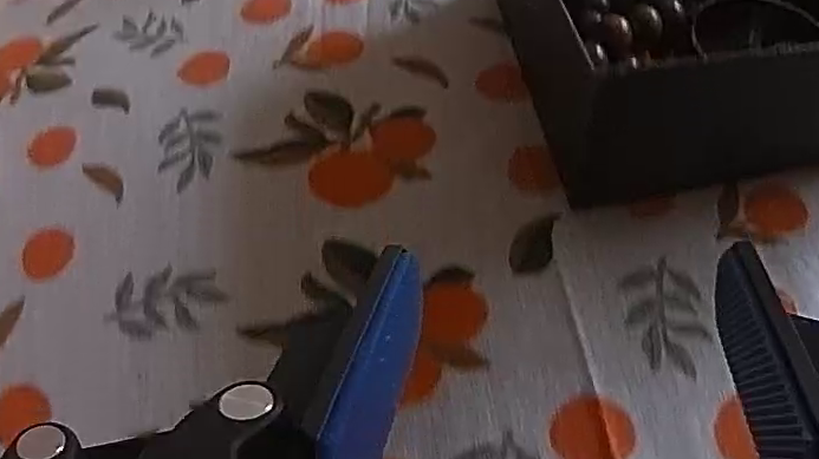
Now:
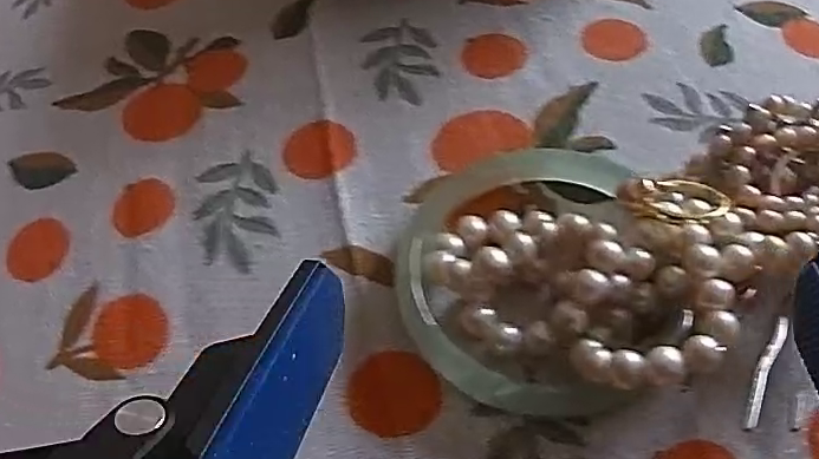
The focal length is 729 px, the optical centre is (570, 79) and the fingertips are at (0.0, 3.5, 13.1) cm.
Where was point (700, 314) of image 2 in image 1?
out of view
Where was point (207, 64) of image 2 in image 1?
[436, 304]
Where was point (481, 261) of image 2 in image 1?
out of view
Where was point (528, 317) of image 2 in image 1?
out of view
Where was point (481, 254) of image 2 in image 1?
out of view
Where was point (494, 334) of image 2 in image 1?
out of view
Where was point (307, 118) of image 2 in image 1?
[572, 390]
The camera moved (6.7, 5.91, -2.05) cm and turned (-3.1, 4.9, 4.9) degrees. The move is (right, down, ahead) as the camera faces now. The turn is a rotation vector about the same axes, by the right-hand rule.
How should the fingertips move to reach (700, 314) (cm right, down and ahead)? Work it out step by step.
In image 1: out of view, so can't triangulate
Depth by eye ≈ 14.3 cm
Right of the camera ≈ 2.7 cm
Down from the camera ≈ 4.8 cm
Offset = (right, down, depth) - fingertips = (2.7, 4.8, 14.3) - (0.0, 3.5, 13.1) = (2.7, 1.3, 1.2) cm
Between the fingers? maybe
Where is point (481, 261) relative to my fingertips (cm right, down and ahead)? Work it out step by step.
In image 1: out of view, so can't triangulate
Depth by eye ≈ 15.4 cm
Right of the camera = (x - centre x) × depth / focal length = (481 - 570) × 15.4 / 729 = -1.9 cm
Down from the camera = (y - centre y) × depth / focal length = (261 - 79) × 15.4 / 729 = 3.8 cm
Offset = (right, down, depth) - fingertips = (-1.9, 3.8, 15.4) - (0.0, 3.5, 13.1) = (-1.9, 0.3, 2.3) cm
Between the fingers? no
